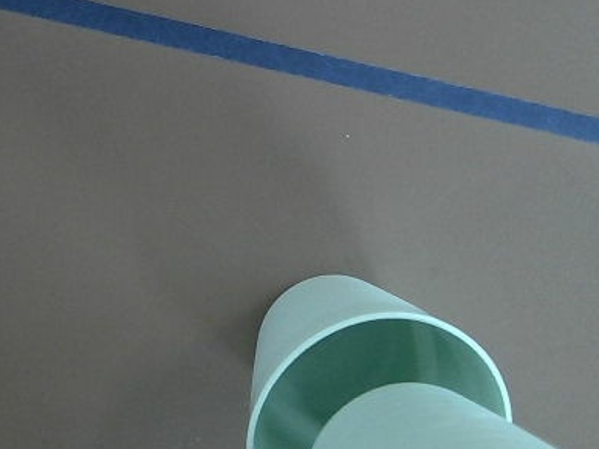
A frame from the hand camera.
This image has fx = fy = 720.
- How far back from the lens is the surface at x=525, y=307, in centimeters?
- 29.0 cm.
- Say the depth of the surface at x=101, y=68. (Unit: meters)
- 0.250 m.
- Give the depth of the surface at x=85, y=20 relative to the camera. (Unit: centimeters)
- 24.6 cm.
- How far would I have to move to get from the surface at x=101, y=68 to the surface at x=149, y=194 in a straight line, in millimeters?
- 48 mm.
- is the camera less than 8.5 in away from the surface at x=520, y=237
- No.
